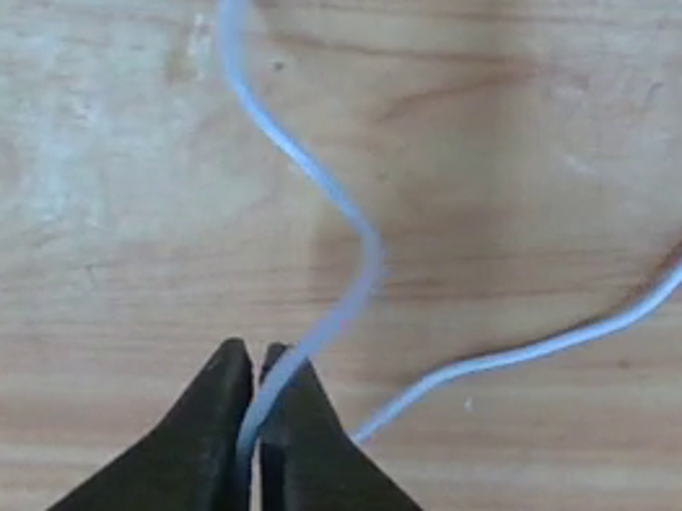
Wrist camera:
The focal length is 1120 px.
The z-distance from the camera to point column 377, row 343 is 6.9 inches.
Measured point to point, point column 112, row 22 and point column 597, row 463 are 4.0 inches apart.
Of point column 71, row 232 and point column 203, row 478, the one with the larger depth is point column 71, row 232.
Along the camera's viewing axis, point column 597, row 463 is 7.1 inches out.
From the lens, point column 112, row 22 is about 6.2 inches away.
Point column 89, row 385 appears at a camera distance of 7.2 inches.
The distance from point column 89, row 385 to point column 203, row 478 is 3.7 inches.
